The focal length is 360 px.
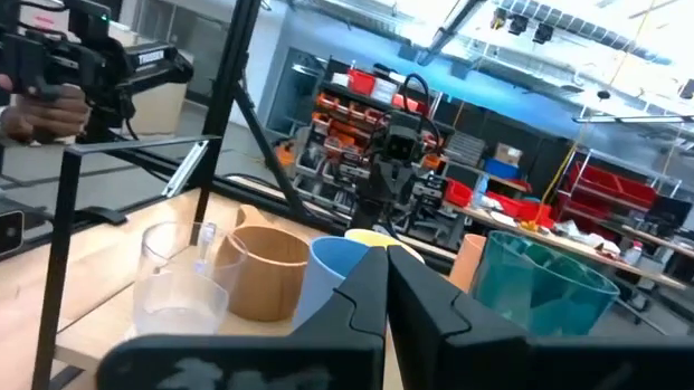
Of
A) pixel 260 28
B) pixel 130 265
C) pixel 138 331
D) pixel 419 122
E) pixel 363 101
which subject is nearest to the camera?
pixel 138 331

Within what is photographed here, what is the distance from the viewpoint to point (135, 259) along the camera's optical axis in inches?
17.36

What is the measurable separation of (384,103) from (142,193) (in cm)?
186.1

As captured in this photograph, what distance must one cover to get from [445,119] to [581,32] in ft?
5.17

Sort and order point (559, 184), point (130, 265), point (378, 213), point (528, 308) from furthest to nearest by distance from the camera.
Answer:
1. point (559, 184)
2. point (378, 213)
3. point (130, 265)
4. point (528, 308)

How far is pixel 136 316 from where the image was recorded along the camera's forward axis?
0.25m

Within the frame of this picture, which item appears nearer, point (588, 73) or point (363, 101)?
point (363, 101)

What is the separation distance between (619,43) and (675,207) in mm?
1716

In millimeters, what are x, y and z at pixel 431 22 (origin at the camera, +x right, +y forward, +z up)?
(1037, 4406, 2102)

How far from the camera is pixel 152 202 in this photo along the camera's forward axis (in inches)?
24.46

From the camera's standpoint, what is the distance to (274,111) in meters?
4.95

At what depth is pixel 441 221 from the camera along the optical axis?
145.27 inches

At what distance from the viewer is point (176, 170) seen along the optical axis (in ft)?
2.52

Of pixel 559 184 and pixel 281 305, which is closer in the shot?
pixel 281 305

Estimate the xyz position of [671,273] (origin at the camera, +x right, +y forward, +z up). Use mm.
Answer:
(2965, 3246, -716)

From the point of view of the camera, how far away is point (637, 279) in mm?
3465

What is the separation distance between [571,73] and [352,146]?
11.010 ft

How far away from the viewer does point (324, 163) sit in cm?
234.7

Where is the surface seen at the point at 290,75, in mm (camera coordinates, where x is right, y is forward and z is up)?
(-764, 4862, 1602)

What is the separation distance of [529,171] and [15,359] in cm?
447.4

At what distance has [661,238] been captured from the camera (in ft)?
11.25

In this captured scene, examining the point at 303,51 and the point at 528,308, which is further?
the point at 303,51

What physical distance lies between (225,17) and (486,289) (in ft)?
15.86
